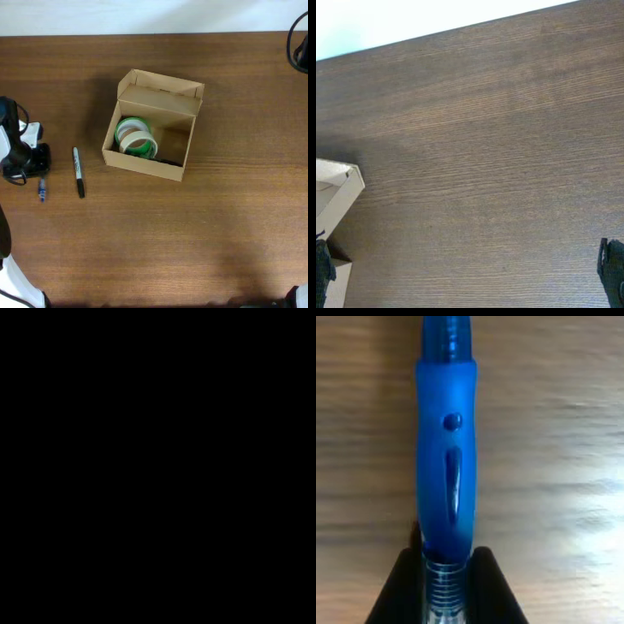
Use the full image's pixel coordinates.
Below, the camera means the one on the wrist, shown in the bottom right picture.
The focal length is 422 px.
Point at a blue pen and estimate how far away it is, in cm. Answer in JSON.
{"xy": [448, 435], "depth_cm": 7.7}
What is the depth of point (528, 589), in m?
0.108
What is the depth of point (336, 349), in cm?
7.9
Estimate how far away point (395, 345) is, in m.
0.080
